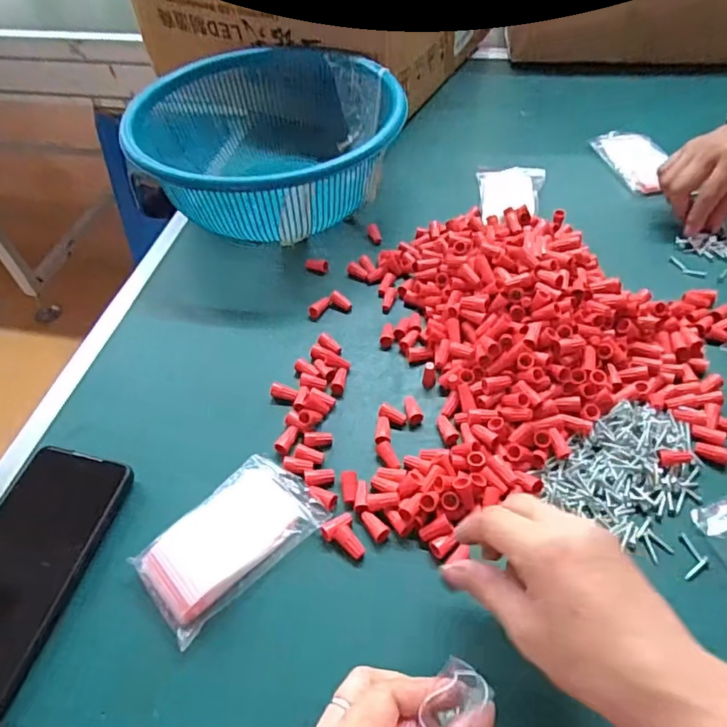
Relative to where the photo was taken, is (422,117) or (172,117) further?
(422,117)

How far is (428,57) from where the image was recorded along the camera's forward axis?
2.388 feet

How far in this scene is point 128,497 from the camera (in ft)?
1.31

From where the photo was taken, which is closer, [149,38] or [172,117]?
[172,117]

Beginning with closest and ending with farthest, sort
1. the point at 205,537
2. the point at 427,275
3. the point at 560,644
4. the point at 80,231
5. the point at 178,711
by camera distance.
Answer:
the point at 560,644, the point at 178,711, the point at 205,537, the point at 427,275, the point at 80,231

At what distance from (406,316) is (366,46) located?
0.35m

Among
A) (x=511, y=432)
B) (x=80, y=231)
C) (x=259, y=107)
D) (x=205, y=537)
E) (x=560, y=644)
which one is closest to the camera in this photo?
(x=560, y=644)

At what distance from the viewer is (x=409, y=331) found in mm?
483

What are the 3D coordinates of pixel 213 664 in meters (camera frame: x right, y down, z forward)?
(-0.090, 0.179, 0.326)

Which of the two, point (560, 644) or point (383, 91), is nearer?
point (560, 644)

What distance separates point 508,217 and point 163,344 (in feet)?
1.17

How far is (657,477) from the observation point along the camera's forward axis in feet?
1.25

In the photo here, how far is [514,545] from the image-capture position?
0.865 ft

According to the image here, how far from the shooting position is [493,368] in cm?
42.9

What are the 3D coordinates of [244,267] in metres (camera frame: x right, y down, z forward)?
(-0.122, -0.099, 0.560)

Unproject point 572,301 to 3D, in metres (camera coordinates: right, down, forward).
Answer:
(0.171, -0.050, 0.445)

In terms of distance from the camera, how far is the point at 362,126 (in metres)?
0.65

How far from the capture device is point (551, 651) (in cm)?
24.1

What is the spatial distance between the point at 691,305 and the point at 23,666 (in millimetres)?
569

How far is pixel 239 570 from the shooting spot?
0.36 m

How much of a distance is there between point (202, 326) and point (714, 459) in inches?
17.13

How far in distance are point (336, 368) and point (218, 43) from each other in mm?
507

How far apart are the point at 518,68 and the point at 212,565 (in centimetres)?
84.9
